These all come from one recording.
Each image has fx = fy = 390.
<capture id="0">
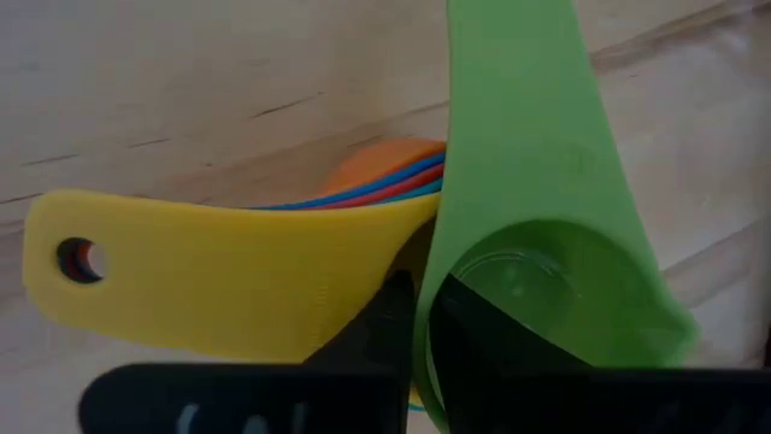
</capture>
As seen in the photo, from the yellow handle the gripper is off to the right.
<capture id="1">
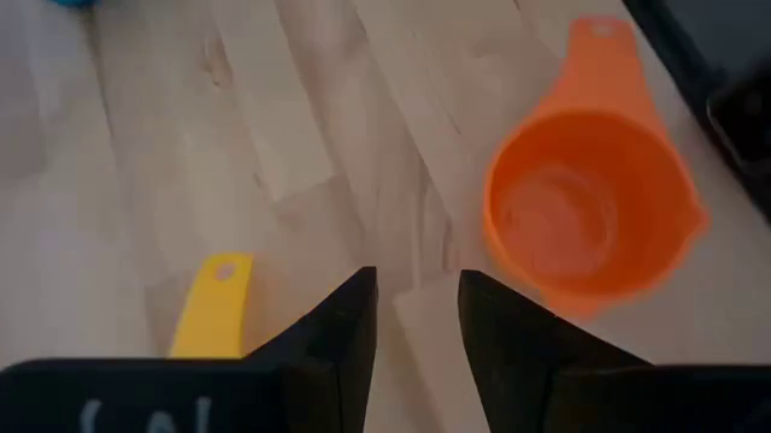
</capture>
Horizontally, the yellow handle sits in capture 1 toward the left.
